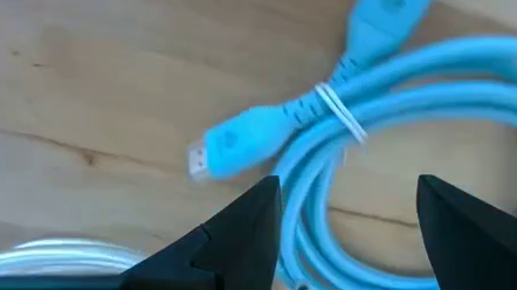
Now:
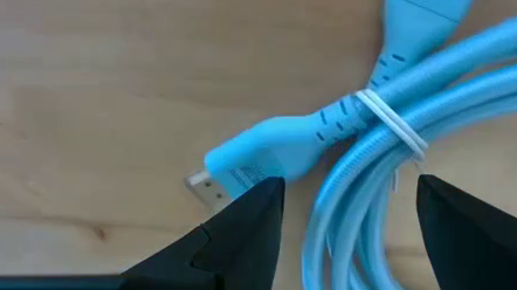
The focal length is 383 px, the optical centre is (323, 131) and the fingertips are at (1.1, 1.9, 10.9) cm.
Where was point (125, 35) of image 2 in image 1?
out of view
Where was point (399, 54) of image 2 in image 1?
[354, 59]
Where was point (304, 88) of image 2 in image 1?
[279, 68]
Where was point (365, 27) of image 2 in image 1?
[336, 26]
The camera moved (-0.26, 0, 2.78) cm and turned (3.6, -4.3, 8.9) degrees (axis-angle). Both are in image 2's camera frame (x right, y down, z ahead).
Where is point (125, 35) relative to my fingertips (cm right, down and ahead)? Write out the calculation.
Match in image 1: out of view, so can't triangulate
Depth by eye ~ 10.0 cm
Right of the camera = (x - centre x) * depth / focal length = (125 - 323) * 10.0 / 383 = -5.2 cm
Down from the camera = (y - centre y) * depth / focal length = (35 - 131) * 10.0 / 383 = -2.5 cm
Offset = (right, down, depth) - fingertips = (-5.2, -2.5, 10.0) - (1.1, 1.9, 10.9) = (-6.3, -4.4, -0.9) cm
Between the fingers? no
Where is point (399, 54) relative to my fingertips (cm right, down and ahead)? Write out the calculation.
Match in image 1: (354, 59)
Lens distortion: small
Corrected for the turn = (354, 59) rotated by (-3.6, 4.3, -8.9) degrees = (373, 77)
Disparity in x = 373 - 399 = -26 px
Pixels from centre = 373 - 323 = 50 px
Depth = (focal length * move right - pixels from centre * move ahead) / disparity = (383 * (-0.26) - 50 * 2.78) / (-26) = (-99.58 - 139) / (-26) = -238.58 / (-26) = 9.2 cm
Right of the camera = (x - centre x) * depth / focal length = (399 - 323) * 9.2 / 383 = 1.8 cm
Down from the camera = (y - centre y) * depth / focal length = (54 - 131) * 9.2 / 383 = -1.8 cm
Offset = (right, down, depth) - fingertips = (1.8, -1.8, 9.2) - (1.1, 1.9, 10.9) = (0.7, -3.7, -1.7) cm
Between the fingers? no
